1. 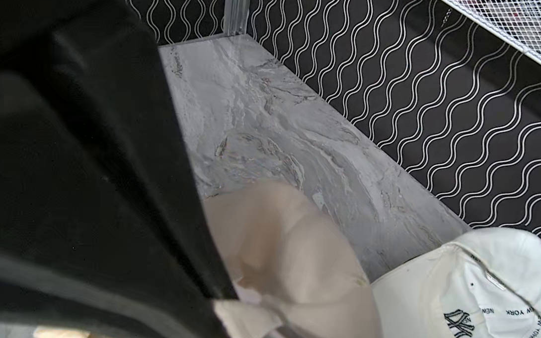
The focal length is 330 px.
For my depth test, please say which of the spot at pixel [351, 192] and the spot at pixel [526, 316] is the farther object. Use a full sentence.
Between the spot at pixel [526, 316] and the spot at pixel [351, 192], the one that lies farther from the camera is the spot at pixel [351, 192].
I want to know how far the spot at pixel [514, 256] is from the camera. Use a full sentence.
The distance from the camera to the spot at pixel [514, 256] is 32.3 centimeters.
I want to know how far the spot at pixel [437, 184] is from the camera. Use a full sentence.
The range from the camera to the spot at pixel [437, 184] is 63.9 centimeters.
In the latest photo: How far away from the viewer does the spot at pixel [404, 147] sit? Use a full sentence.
From where the picture was taken, the spot at pixel [404, 147] is about 67.4 centimeters away.
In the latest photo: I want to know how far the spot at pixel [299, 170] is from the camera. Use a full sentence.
The estimated depth of the spot at pixel [299, 170] from the camera is 60.0 centimeters.
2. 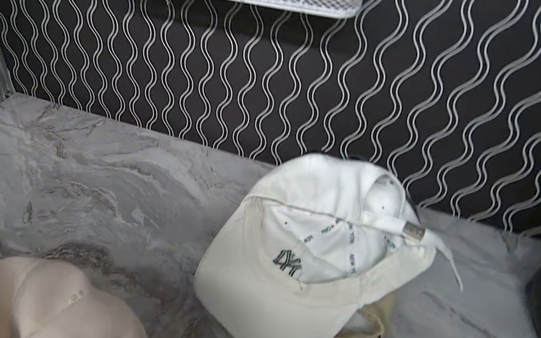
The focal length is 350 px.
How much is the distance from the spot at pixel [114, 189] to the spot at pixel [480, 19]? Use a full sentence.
The actual distance between the spot at pixel [114, 189] and the spot at pixel [480, 19] is close to 60.3 centimeters.
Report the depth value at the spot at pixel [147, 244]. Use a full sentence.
Seen from the camera, the spot at pixel [147, 244] lies at a depth of 52.7 centimeters.
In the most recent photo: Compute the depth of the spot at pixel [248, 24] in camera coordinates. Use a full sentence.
Along the camera's viewing axis, the spot at pixel [248, 24] is 62.5 centimeters out.
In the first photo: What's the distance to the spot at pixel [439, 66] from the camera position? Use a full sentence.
The spot at pixel [439, 66] is at a depth of 57.7 centimeters.
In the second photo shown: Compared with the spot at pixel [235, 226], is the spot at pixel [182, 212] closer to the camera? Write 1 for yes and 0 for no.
0
